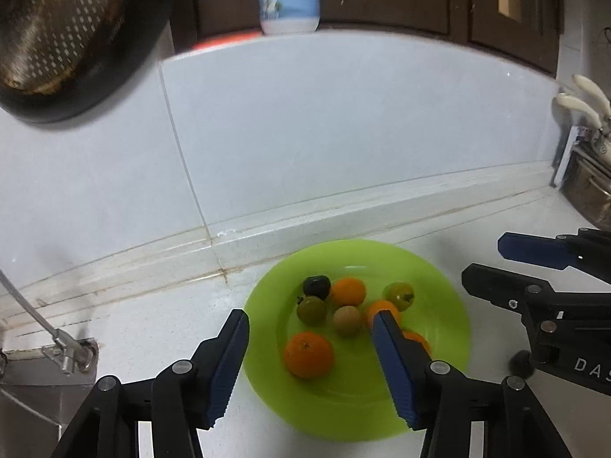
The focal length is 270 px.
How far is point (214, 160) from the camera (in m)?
0.24
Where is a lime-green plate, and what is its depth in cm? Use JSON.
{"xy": [358, 410], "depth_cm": 18.4}
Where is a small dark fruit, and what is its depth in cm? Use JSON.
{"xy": [521, 361], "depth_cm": 18.0}
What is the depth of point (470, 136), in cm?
31.4
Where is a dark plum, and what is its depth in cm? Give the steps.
Position in the image: (316, 285)
Edge pixels: (303, 281), (329, 289)
Apparent size = √((329 − 303)² + (289 − 281)²) = 27 px
Physical size ≈ 2.7 cm
Depth = focal length × physical size ÷ apparent size = 270 × 2.7 ÷ 27 = 27.0 cm
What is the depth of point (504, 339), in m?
0.22
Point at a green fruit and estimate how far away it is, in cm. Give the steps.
Position in the image: (311, 309)
Edge pixels: (296, 311), (326, 311)
Apparent size = 326 − 296 = 30 px
Physical size ≈ 2.8 cm
Depth = focal length × physical size ÷ apparent size = 270 × 2.8 ÷ 30 = 25.2 cm
